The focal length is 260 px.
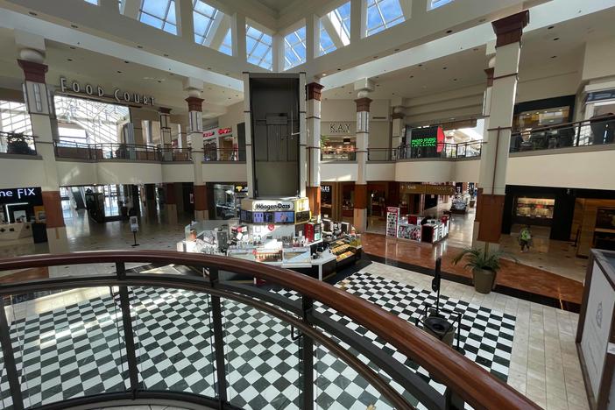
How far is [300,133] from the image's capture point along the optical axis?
38.4ft

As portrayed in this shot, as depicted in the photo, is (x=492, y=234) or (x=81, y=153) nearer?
(x=492, y=234)

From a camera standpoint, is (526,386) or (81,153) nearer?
(526,386)

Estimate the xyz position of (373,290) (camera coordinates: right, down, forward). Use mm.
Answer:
(1863, 2406, 7348)

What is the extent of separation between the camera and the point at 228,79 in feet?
45.2

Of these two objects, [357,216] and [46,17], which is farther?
[357,216]

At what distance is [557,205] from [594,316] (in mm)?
11044

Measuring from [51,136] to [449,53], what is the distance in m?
15.1

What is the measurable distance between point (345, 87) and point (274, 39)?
14.2 ft

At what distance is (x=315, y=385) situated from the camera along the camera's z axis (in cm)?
140

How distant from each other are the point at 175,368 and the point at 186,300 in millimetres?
1752

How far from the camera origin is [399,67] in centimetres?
1158

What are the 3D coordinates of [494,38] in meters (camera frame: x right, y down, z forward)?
(6.64, -5.90, 9.27)

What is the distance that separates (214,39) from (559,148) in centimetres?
1441

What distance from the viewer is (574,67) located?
10.7m

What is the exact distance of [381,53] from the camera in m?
9.48

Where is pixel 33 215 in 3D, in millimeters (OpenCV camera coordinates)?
(-14068, 518, 13406)

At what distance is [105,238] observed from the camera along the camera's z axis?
1282 cm

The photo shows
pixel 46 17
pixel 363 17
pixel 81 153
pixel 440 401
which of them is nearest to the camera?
pixel 440 401

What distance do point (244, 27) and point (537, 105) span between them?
44.6 feet

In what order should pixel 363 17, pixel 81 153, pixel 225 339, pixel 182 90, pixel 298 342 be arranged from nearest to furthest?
pixel 298 342 < pixel 225 339 < pixel 363 17 < pixel 81 153 < pixel 182 90

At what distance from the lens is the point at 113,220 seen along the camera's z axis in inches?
684

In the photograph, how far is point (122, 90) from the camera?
47.1ft
